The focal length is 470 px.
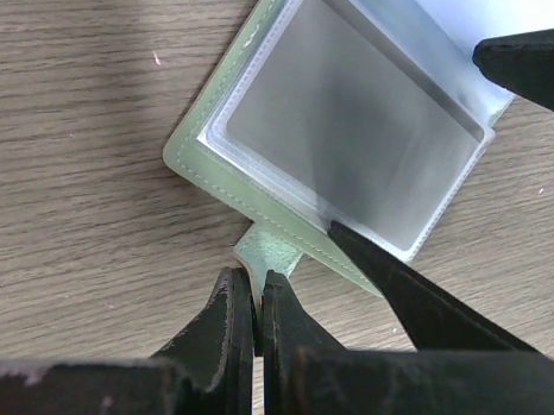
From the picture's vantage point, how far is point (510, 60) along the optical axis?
15.1 cm

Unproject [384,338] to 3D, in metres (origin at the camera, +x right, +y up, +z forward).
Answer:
(0.046, -0.056, 0.199)

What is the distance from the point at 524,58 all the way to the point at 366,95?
1.92 inches

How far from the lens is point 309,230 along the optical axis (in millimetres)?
165

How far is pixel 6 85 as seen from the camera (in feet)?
0.404

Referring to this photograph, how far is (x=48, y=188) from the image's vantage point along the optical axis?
0.133m

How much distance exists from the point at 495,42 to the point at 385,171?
54 mm

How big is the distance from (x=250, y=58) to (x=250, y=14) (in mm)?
13

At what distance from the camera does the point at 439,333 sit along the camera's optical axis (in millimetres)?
107

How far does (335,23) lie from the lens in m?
0.151

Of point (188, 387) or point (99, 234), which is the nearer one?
point (188, 387)

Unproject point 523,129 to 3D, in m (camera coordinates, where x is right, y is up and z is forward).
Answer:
(0.104, 0.033, 0.199)

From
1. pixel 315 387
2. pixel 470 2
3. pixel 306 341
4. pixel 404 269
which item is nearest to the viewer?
pixel 315 387

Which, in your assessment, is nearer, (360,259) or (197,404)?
(197,404)

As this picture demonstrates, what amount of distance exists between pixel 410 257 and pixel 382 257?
2.22 inches

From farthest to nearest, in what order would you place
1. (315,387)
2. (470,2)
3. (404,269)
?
1. (470,2)
2. (404,269)
3. (315,387)

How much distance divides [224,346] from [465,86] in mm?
143

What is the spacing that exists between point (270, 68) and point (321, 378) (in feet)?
0.417

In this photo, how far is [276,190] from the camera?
15.7 cm

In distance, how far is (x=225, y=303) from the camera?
4.28 inches

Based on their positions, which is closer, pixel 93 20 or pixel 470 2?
pixel 93 20

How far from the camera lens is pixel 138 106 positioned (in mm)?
137

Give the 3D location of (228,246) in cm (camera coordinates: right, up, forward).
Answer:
(-1.7, -1.4, 16.0)
